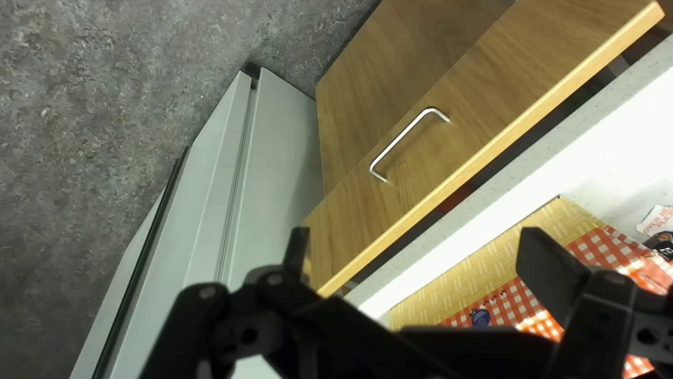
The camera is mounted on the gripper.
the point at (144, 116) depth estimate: 48.7 inches
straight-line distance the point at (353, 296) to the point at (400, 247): 3.3 inches
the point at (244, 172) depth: 28.6 inches
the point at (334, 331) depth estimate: 3.4 inches
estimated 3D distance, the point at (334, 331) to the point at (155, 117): 52.2 inches
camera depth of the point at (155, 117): 49.0 inches
